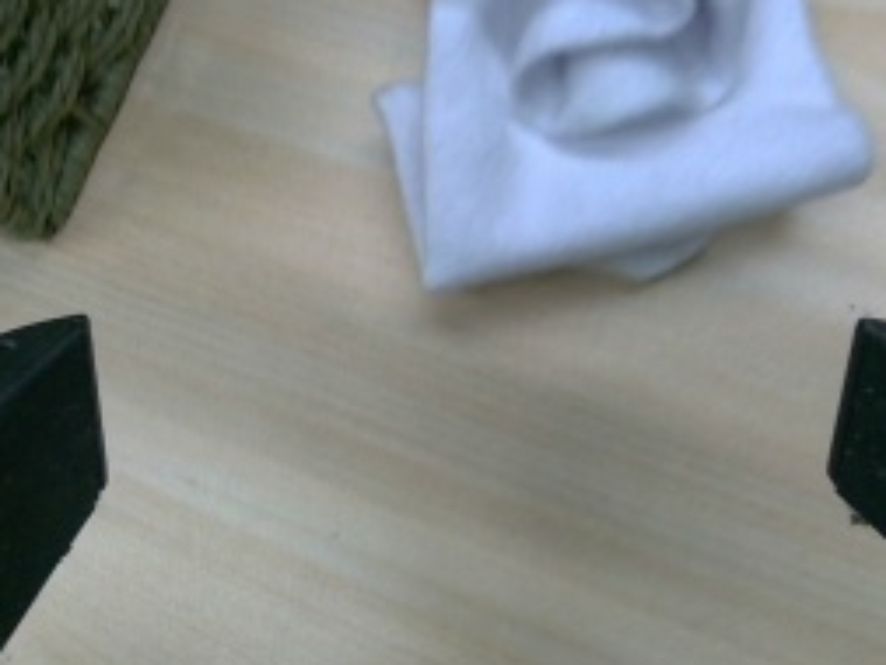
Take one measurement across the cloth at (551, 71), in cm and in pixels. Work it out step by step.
Physical size ≈ 8.7 cm
Endpoints: (388, 88), (813, 44)
Size in pixels = √((813 − 388)² + (88 − 44)²) = 427 px
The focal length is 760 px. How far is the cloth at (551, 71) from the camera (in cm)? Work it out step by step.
Depth = focal length × physical size / size in pixels = 760 × 8.7 / 427 = 15.5 cm
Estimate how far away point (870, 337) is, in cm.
8.3
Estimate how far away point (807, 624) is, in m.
0.140
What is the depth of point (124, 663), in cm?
15.4
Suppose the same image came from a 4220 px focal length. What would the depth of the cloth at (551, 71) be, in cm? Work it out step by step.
Depth = focal length × physical size / size in pixels = 4220 × 8.7 / 427 = 86.0 cm
